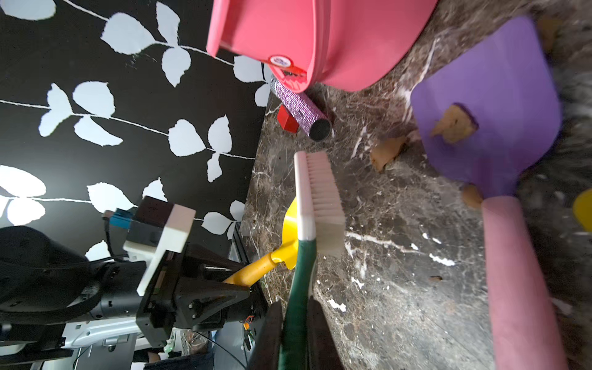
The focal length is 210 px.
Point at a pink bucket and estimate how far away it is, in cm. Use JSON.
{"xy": [338, 43], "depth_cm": 18.8}
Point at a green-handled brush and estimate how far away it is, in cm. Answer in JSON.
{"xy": [321, 217], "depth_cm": 11.7}
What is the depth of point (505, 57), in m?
0.129
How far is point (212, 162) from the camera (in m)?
0.649
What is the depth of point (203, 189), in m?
0.658
